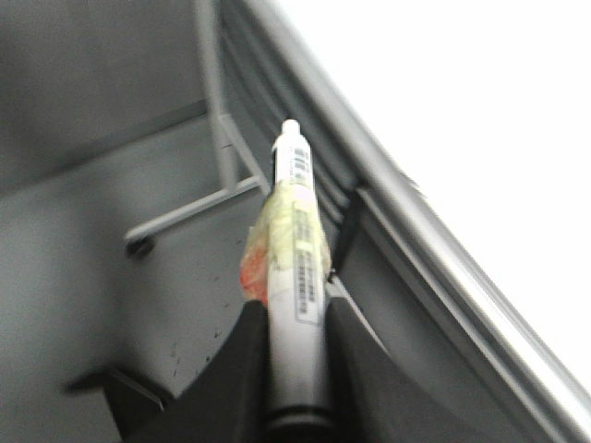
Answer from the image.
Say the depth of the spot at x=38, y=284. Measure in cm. Roughly 113.4 cm.
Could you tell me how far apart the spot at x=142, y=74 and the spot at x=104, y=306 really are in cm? Roughly 58.0 cm.
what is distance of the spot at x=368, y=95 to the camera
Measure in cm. Roughly 35.2 cm.
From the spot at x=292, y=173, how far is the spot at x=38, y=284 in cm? Roughly 119.2 cm.
